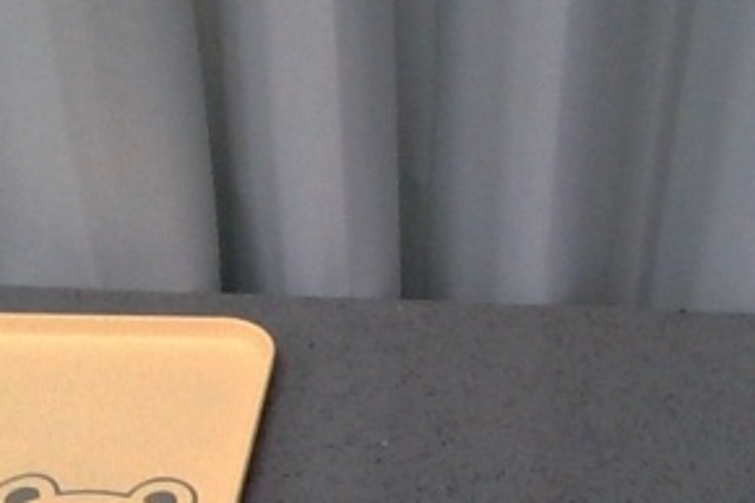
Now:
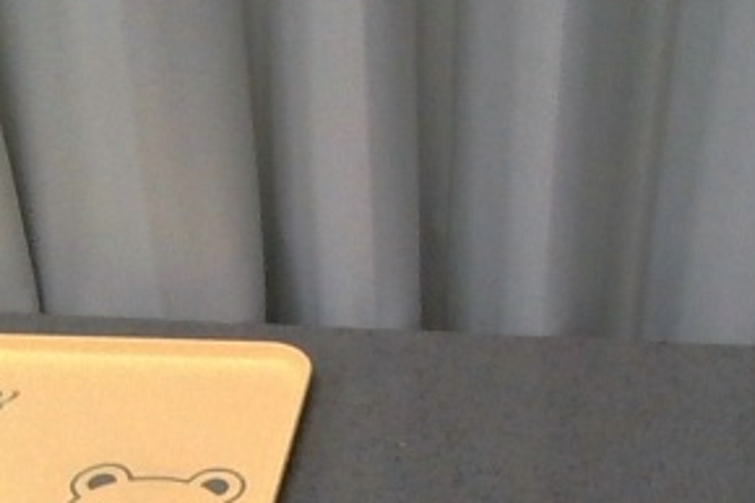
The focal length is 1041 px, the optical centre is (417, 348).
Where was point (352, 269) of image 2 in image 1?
[321, 230]
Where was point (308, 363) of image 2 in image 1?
[270, 342]
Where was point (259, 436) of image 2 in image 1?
[213, 436]
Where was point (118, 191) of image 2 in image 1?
[40, 140]
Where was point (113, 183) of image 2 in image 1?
[33, 131]
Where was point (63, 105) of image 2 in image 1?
out of view
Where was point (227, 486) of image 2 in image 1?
[176, 500]
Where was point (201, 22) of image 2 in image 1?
out of view
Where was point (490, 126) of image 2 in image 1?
[482, 60]
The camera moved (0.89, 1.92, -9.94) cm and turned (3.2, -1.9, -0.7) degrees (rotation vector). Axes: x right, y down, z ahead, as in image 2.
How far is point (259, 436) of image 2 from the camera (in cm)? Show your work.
Match in image 1: (213, 436)
Lens distortion: small
Without the rotation = (213, 436) rotated by (-3.2, 1.9, 0.7) degrees = (246, 492)
Parallax in y = 492 - 436 = 56 px
Pixels from centre = 492 - 348 = 144 px
Depth = (focal length * move down - pixels from centre * move ahead) / parallax = (1041 * 1.92 - 144 * (-9.94)) / 56 = (1998.72 - (-1431.36)) / 56 = 3430.08 / 56 = 61.3 cm
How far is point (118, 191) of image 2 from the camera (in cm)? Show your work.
Match in image 1: (40, 140)
Lens distortion: small
Without the rotation = (40, 140) rotated by (-3.2, 1.9, 0.7) degrees = (84, 198)
Parallax in x = 84 - 118 = -34 px
Pixels from centre = 84 - 417 = -333 px
Depth = (focal length * move right - pixels from centre * move ahead) / parallax = (1041 * 0.89 - (-333) * (-9.94)) / (-34) = (926.49 - 3310.02) / (-34) = -2383.53 / (-34) = 70.1 cm
